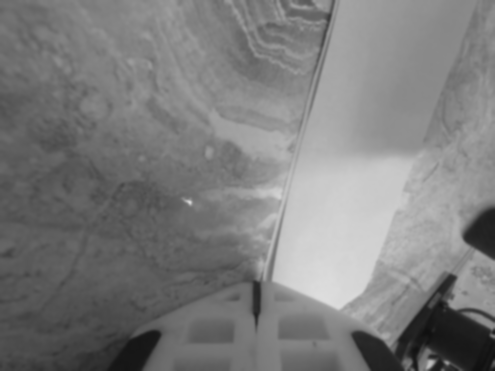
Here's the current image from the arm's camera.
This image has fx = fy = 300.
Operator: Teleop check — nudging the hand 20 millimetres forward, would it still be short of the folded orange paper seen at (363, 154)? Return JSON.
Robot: {"estimate": true}
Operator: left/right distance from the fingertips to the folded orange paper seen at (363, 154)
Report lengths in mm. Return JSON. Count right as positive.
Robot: {"right_mm": 41}
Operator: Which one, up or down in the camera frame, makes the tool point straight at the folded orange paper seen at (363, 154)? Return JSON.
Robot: {"estimate": "up"}
